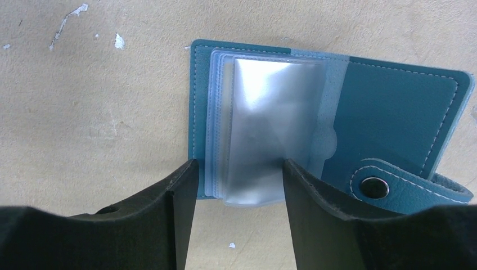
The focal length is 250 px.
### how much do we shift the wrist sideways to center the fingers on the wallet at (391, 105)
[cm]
7.0cm to the right

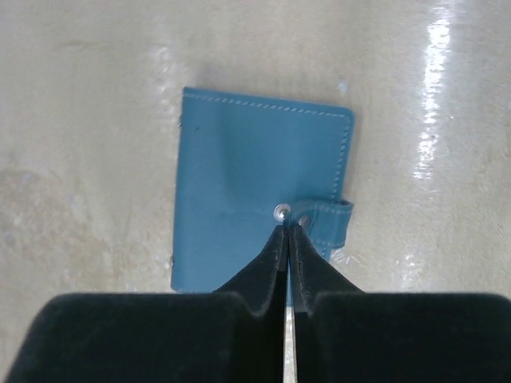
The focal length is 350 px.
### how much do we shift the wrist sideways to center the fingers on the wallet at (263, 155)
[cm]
1.2cm to the left

